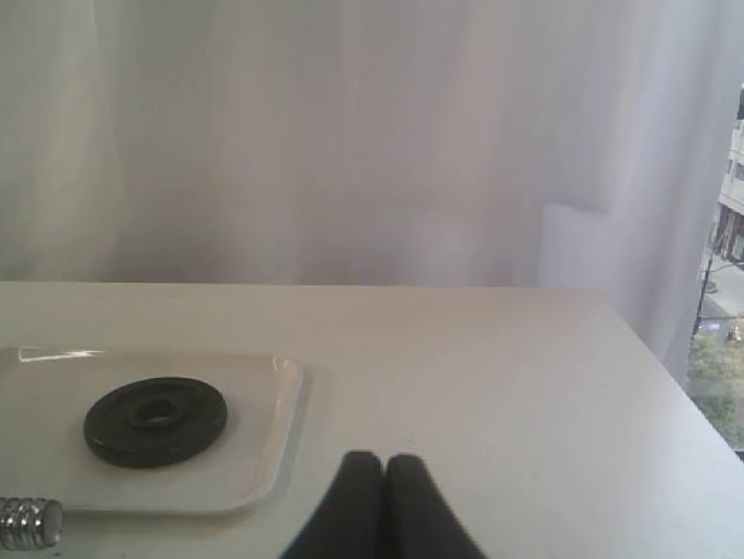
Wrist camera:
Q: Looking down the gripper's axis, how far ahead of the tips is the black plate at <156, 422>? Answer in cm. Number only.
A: 32.5
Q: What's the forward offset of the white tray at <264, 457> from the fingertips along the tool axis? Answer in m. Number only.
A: 0.309
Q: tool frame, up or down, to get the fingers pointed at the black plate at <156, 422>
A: down
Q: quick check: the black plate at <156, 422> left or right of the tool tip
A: left
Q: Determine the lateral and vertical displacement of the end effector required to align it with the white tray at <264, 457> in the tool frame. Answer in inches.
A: 3.0 left and 7.3 down
